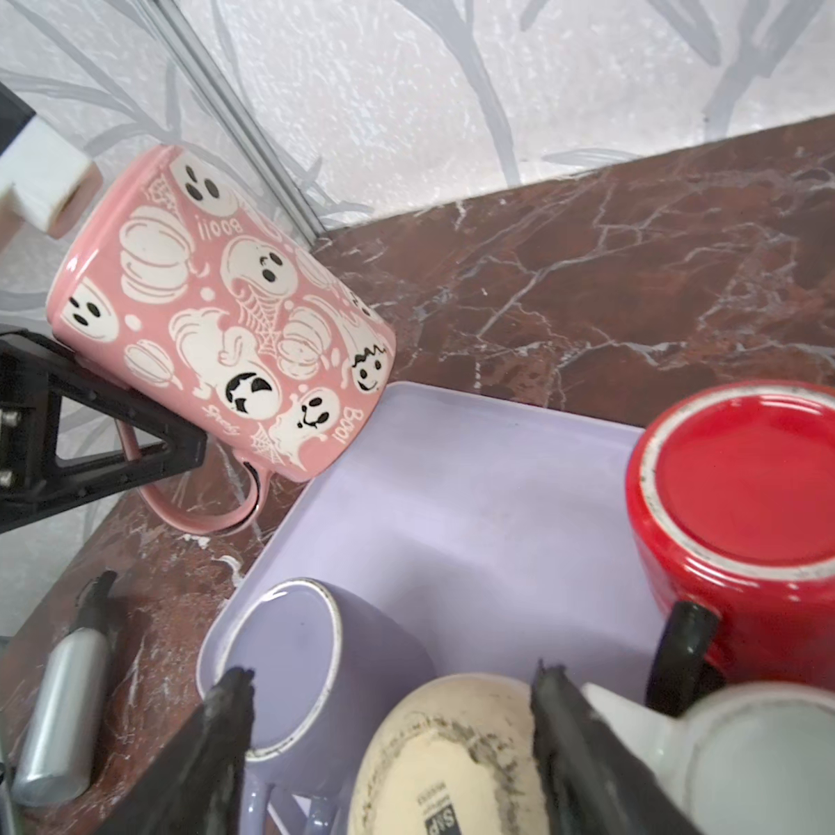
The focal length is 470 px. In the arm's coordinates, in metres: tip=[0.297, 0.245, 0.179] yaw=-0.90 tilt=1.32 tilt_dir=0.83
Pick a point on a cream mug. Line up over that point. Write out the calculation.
Cream mug: at (451, 759)
Going straight down, the gripper lands at: (516, 771)
Gap right in the picture ≈ -0.020 m
Gap up in the picture ≈ 0.006 m
Picture right, in the arm's axes = (cos(yaw), sin(yaw)) = (cos(-0.90), sin(-0.90)) = (0.622, -0.783)
Picture up, in the arm's axes = (-sin(yaw), cos(yaw)) = (0.783, 0.622)
Move = gap right × picture right + gap up × picture up = -0.020 × (0.622, -0.783) + 0.006 × (0.783, 0.622) = (-0.008, 0.019) m
New position = tip + move = (0.297, 0.245) + (-0.008, 0.019) = (0.289, 0.264) m
Distance to move = √((-0.008)² + 0.019²) = 0.021 m
Lined up to begin with (within 0.02 m)? 0.021 ≥ 0.02, so no
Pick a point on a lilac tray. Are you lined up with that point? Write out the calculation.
Lilac tray: at (458, 506)
Going straight down, the gripper lands at: (516, 771)
Gap right in the picture ≈ -0.037 m
Gap up in the picture ≈ 0.159 m
Picture right, in the arm's axes = (cos(yaw), sin(yaw)) = (cos(-0.90), sin(-0.90)) = (0.622, -0.783)
Picture up, in the arm's axes = (-sin(yaw), cos(yaw)) = (0.783, 0.622)
Move = gap right × picture right + gap up × picture up = -0.037 × (0.622, -0.783) + 0.159 × (0.783, 0.622) = (0.101, 0.128) m
New position = tip + move = (0.297, 0.245) + (0.101, 0.128) = (0.398, 0.373) m
Distance to move = √(0.101² + 0.128²) = 0.163 m
Lined up (within 0.02 m)? 0.163 ≥ 0.02, so no
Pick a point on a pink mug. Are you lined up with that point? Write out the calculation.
Pink mug: at (227, 310)
Going straight down, the gripper lands at: (516, 771)
Gap right in the picture ≈ -0.043 m
Gap up in the picture ≈ 0.118 m
Picture right, in the arm's axes = (cos(yaw), sin(yaw)) = (cos(-0.90), sin(-0.90)) = (0.622, -0.783)
Picture up, in the arm's axes = (-sin(yaw), cos(yaw)) = (0.783, 0.622)
Move = gap right × picture right + gap up × picture up = -0.043 × (0.622, -0.783) + 0.118 × (0.783, 0.622) = (0.066, 0.107) m
New position = tip + move = (0.297, 0.245) + (0.066, 0.107) = (0.363, 0.352) m
Distance to move = √(0.066² + 0.107²) = 0.126 m
Lined up (within 0.02 m)? 0.126 ≥ 0.02, so no
